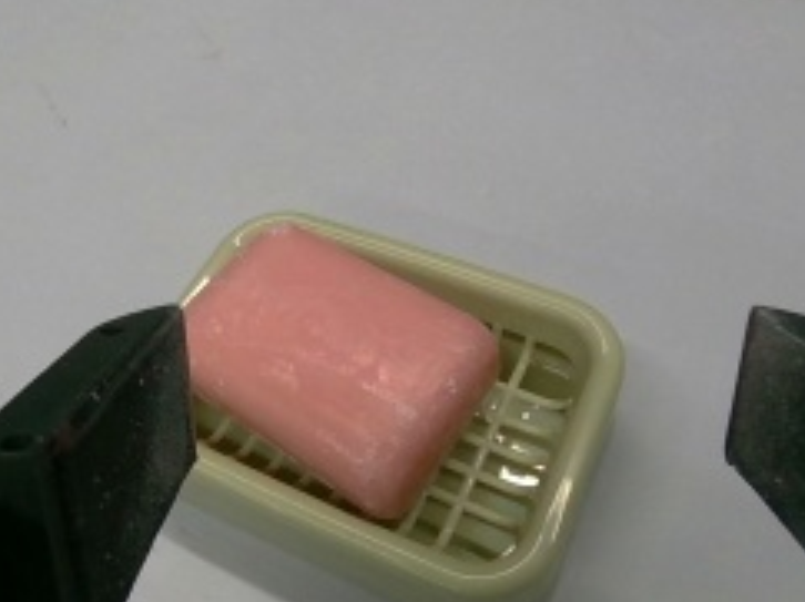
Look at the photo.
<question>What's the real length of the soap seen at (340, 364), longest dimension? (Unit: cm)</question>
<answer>7.9 centimetres</answer>
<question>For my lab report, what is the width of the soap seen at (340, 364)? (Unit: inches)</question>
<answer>2.1 inches</answer>
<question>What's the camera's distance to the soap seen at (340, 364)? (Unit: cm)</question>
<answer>17.6 centimetres</answer>
